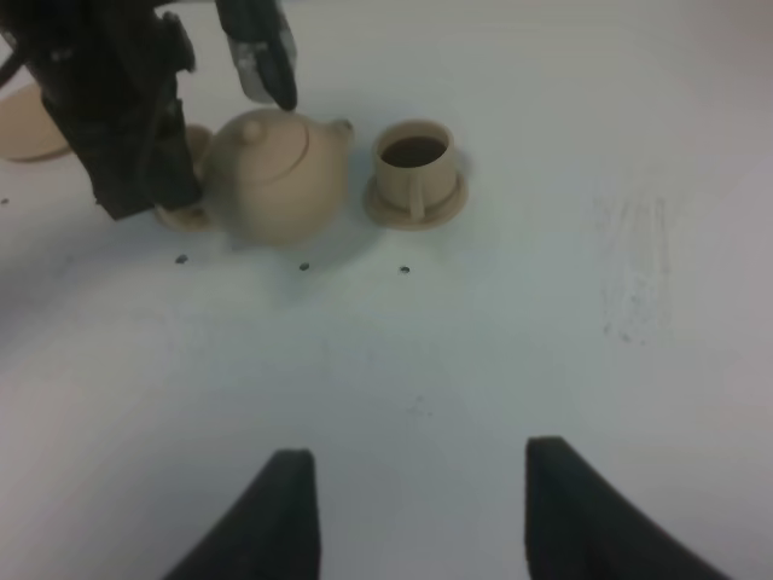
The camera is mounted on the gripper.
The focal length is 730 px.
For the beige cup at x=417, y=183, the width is 6.0 centimetres.
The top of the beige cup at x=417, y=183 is 5.1 centimetres above the work surface.
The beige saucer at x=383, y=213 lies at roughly 51.4 centimetres from the camera.
